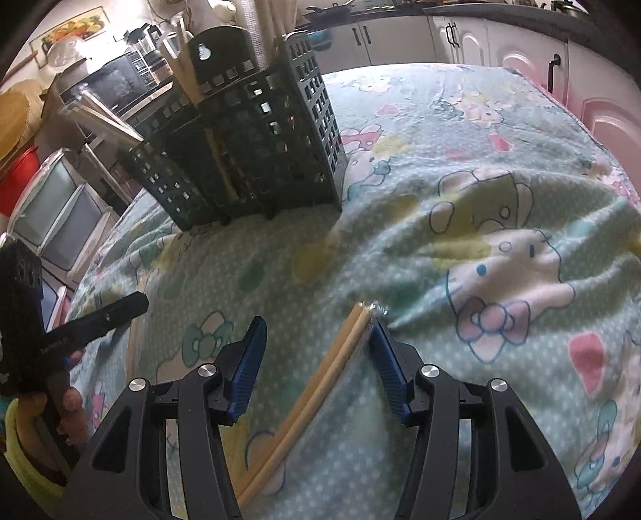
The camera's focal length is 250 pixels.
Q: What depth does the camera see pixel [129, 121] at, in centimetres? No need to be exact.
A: approximately 90 centimetres
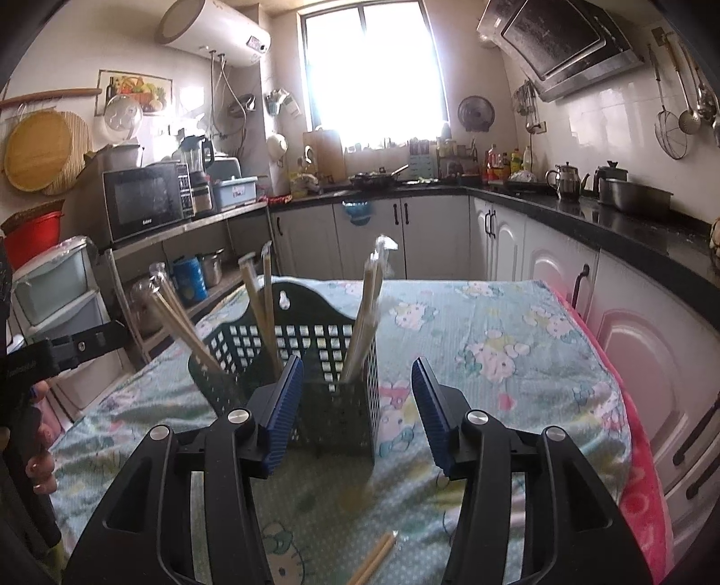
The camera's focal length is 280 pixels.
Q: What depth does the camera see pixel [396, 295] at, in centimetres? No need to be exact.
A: approximately 58 centimetres
